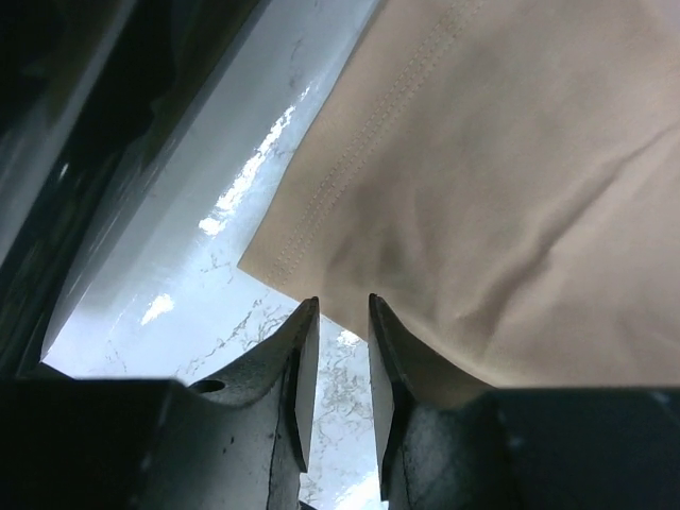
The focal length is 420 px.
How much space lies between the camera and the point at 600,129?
14.3 centimetres

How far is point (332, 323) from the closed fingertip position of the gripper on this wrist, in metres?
0.032

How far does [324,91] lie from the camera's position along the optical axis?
5.64 inches

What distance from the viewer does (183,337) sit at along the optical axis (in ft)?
0.611

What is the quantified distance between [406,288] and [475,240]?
0.033 meters

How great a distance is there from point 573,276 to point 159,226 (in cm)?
16.6

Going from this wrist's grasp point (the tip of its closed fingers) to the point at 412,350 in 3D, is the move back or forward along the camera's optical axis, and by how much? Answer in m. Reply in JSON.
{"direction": "back", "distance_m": 0.051}

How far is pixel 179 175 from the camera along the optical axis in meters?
0.158

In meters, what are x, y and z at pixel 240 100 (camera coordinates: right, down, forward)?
(-0.037, -0.055, 0.146)

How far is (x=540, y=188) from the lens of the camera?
152mm

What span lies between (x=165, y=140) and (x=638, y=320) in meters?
0.194

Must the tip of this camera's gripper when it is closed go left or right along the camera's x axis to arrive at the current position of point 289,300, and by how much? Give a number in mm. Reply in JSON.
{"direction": "left", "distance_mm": 22}

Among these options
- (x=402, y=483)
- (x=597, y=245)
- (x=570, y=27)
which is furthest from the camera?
(x=597, y=245)

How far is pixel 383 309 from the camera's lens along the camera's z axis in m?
0.134

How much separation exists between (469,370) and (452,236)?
63 mm

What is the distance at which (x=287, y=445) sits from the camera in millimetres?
84

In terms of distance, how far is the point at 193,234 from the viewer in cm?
16.7

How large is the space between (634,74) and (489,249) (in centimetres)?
7.4

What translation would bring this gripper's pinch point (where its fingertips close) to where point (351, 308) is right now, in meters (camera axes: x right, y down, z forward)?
(0.004, 0.003, 0.026)

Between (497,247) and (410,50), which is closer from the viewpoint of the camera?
(410,50)

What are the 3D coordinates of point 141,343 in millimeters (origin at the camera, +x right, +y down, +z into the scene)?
(-93, 40, 189)

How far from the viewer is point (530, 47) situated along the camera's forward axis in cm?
13.4

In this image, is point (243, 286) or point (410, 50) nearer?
point (410, 50)

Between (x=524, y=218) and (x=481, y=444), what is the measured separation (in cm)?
13.2

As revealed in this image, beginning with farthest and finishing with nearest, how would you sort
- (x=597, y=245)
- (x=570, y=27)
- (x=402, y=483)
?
1. (x=597, y=245)
2. (x=570, y=27)
3. (x=402, y=483)

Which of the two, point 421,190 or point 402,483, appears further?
point 421,190

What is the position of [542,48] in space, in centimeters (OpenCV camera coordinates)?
(6.4, -6.8, 13.4)
